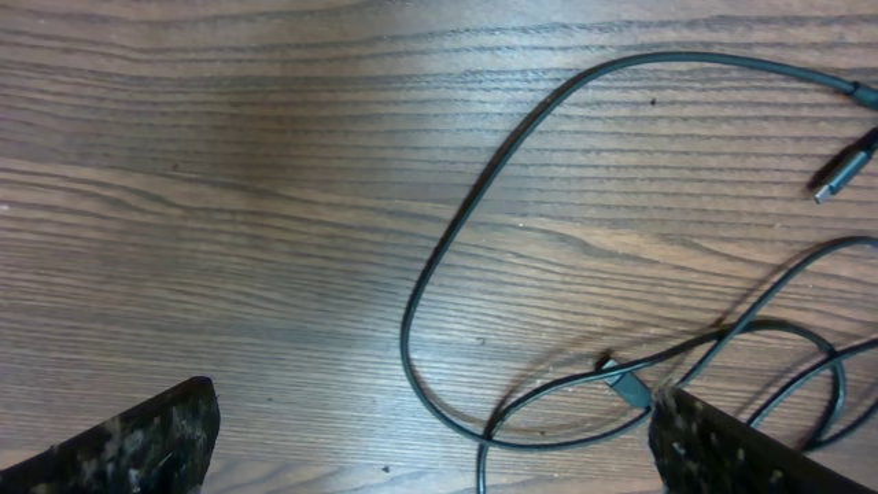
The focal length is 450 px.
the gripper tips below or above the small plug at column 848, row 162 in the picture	below
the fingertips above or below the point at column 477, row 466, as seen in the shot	above
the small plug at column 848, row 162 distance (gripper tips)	9.6 inches
